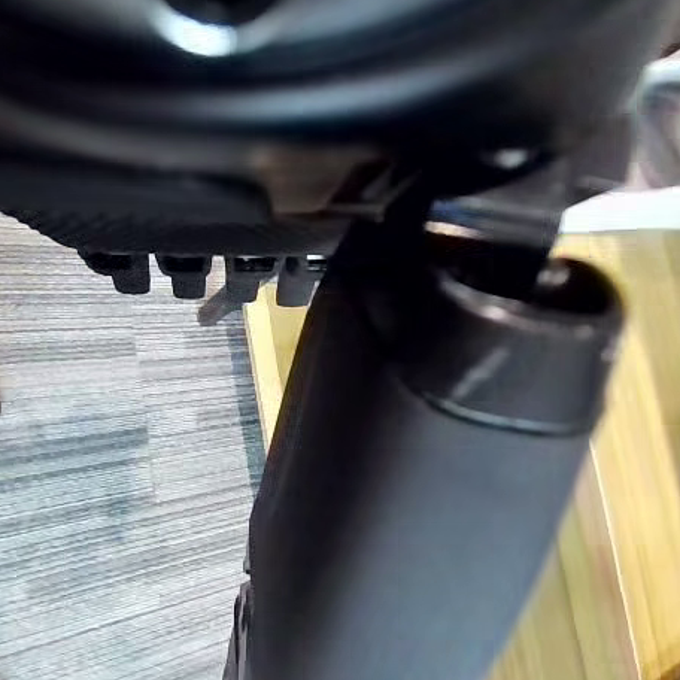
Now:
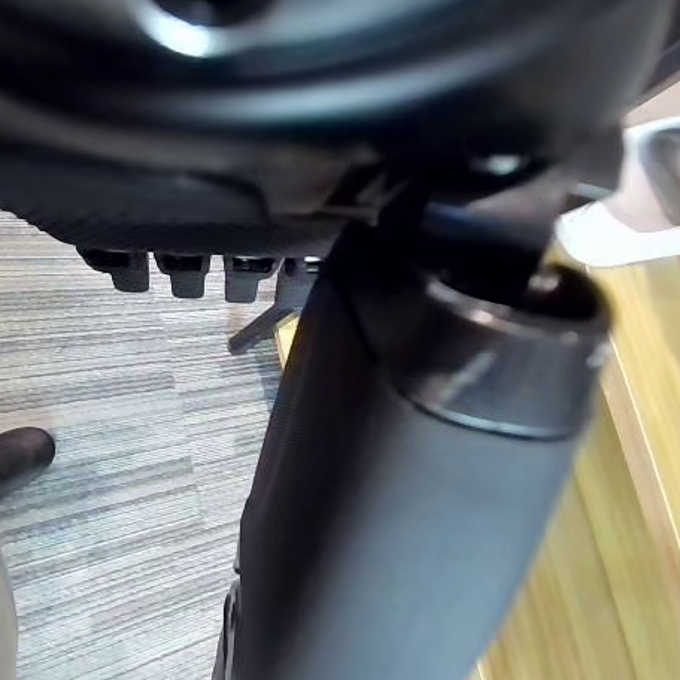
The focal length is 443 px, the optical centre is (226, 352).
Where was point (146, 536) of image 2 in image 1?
[93, 505]
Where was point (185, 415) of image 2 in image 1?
[145, 384]
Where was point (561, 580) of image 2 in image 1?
hidden
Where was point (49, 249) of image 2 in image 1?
hidden
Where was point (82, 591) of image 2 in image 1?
[20, 556]
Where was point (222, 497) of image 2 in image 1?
[178, 471]
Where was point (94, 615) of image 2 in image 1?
[31, 580]
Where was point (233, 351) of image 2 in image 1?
[202, 321]
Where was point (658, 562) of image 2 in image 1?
[596, 577]
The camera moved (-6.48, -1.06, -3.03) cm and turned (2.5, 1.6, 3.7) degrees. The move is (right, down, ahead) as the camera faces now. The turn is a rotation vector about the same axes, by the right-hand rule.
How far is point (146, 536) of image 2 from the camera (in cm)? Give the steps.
In image 1: (93, 505)
Lens distortion: small
Corrected for the turn = (93, 505) rotated by (-2.5, -1.6, -3.7) degrees = (88, 537)
Disparity in x = 88 − 146 = -58 px
Pixels from centre = 88 − 226 = -138 px
Depth = (focal length × move right − pixels from centre × move ahead) ÷ disparity = (443 × (-6.48) − (-138) × (-3.03)) ÷ (-58) = (-2870.64 − 418.14) ÷ (-58) = -3288.78 ÷ (-58) = 56.7 cm
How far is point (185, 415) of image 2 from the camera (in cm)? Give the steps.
In image 1: (145, 384)
Lens distortion: small
Corrected for the turn = (145, 384) rotated by (-2.5, -1.6, -3.7) degrees = (135, 409)
Disparity in x = 135 − 185 = -50 px
Pixels from centre = 135 − 226 = -91 px
Depth = (focal length × move right − pixels from centre × move ahead) ÷ disparity = (443 × (-6.48) − (-91) × (-3.03)) ÷ (-50) = (-2870.64 − 275.73) ÷ (-50) = -3146.37 ÷ (-50) = 62.9 cm
